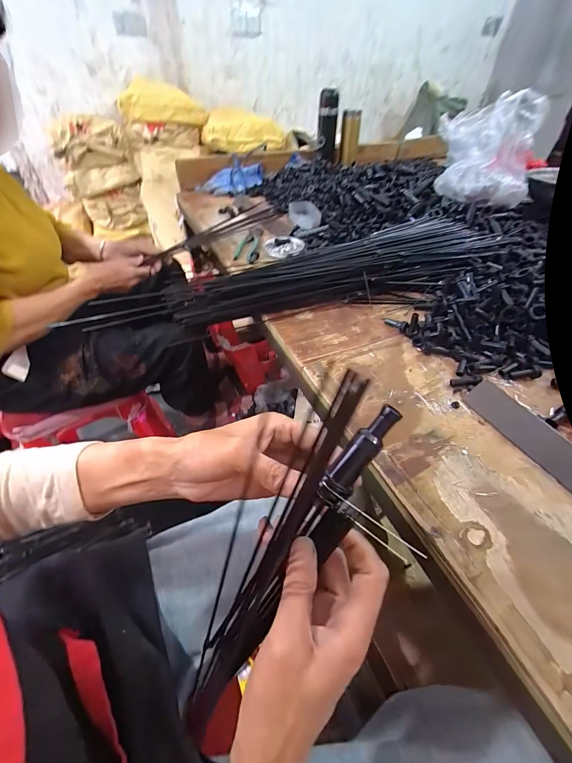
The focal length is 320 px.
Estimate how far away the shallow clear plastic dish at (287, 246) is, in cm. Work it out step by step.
Opposite edges: (264, 249), (305, 245)
True size: about 9.6 cm
Size in the image = sqrt((305 - 264)^2 + (249 - 245)^2) = 41 px
Distance = focal length * true size / size in the image = 320 * 9.6 / 41 = 74.9 cm
